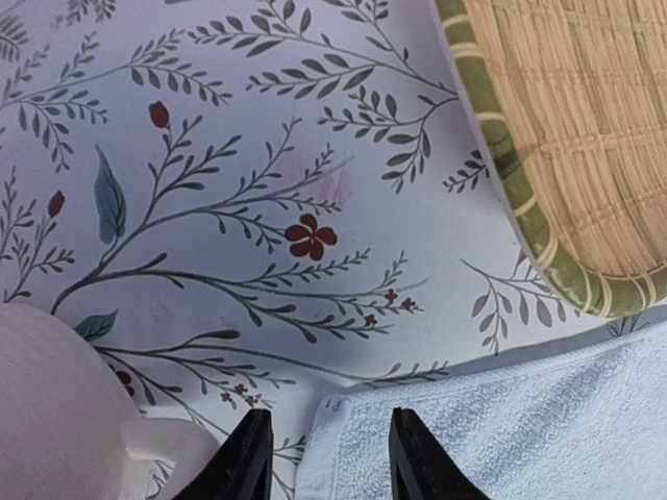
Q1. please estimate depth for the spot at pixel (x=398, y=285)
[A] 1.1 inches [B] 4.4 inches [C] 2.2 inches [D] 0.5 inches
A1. [B] 4.4 inches

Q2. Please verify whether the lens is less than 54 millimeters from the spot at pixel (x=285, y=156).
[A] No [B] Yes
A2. [A] No

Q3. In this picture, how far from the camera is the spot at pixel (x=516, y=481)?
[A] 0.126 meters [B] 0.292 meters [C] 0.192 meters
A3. [A] 0.126 meters

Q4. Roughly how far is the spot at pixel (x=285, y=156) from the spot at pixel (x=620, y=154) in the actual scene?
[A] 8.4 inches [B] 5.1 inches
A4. [B] 5.1 inches

